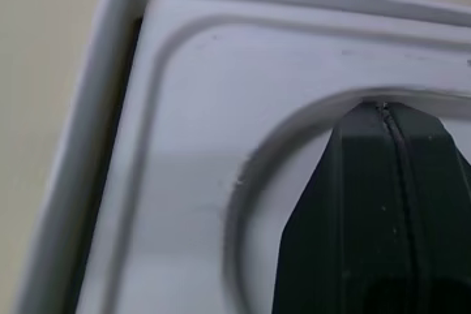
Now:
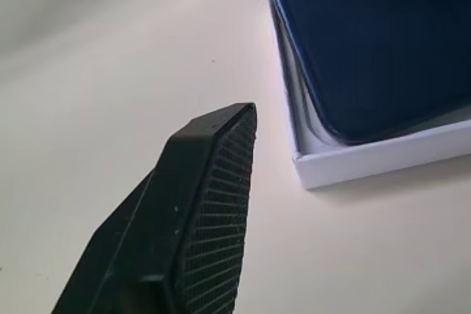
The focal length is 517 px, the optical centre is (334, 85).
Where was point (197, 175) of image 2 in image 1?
on the gripper
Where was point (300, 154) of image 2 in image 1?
moved
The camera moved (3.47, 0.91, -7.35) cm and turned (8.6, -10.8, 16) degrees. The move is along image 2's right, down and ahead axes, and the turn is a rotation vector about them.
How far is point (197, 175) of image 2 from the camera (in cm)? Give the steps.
Match in image 1: it moves with the camera, so can't triangulate
Depth by eye ≈ 7.0 cm
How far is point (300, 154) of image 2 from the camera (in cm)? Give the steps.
Match in image 1: it moved, so can't triangulate
Depth by eye ≈ 16.3 cm
